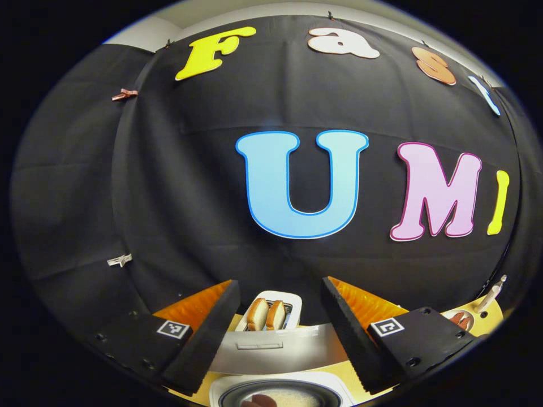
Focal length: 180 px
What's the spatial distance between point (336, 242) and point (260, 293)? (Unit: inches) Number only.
10.9

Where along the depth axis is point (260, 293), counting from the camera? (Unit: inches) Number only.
18.6

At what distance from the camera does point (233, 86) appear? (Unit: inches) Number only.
16.1

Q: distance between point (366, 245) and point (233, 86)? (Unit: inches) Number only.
24.2

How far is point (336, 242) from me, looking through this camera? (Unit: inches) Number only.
16.6

